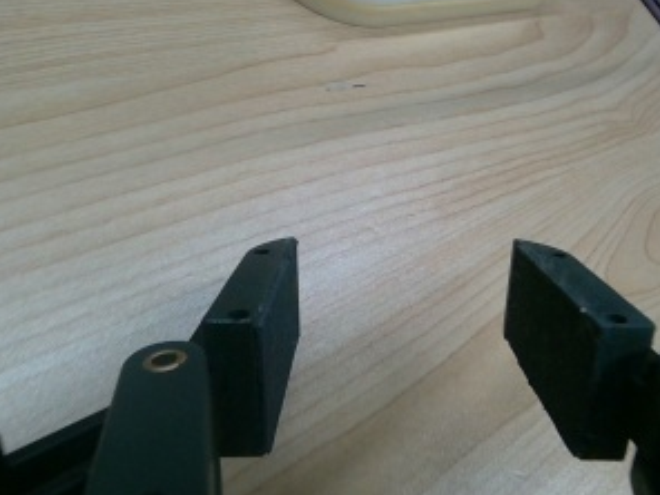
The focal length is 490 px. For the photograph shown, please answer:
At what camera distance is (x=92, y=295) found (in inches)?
4.42

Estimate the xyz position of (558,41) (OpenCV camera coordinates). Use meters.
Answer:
(0.120, -0.108, 0.246)

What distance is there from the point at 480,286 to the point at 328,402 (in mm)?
59

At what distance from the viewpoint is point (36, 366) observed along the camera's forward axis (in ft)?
0.33

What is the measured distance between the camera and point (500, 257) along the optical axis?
151 millimetres

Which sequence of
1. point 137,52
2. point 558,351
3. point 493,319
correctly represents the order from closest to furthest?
point 558,351
point 493,319
point 137,52

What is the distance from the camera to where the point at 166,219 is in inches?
5.03

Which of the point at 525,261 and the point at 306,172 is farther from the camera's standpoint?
the point at 306,172

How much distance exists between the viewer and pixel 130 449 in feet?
0.17

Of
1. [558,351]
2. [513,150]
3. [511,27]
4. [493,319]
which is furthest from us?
[511,27]

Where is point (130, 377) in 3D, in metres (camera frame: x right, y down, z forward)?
(-0.025, 0.017, 0.063)

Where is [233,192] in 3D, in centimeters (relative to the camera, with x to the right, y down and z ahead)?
(-2.7, -1.5, 13.7)

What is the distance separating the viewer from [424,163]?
0.17 m

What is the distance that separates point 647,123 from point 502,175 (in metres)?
0.11

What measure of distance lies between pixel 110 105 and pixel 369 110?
3.27 inches

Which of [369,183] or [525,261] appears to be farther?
[369,183]

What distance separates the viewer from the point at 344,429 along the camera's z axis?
11.0 cm

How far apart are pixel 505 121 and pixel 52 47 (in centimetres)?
16.0

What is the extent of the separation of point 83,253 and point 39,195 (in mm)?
20

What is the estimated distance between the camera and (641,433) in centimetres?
6.5

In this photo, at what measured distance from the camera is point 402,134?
0.17m

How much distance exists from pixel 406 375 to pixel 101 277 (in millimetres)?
77

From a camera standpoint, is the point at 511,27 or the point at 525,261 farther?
the point at 511,27
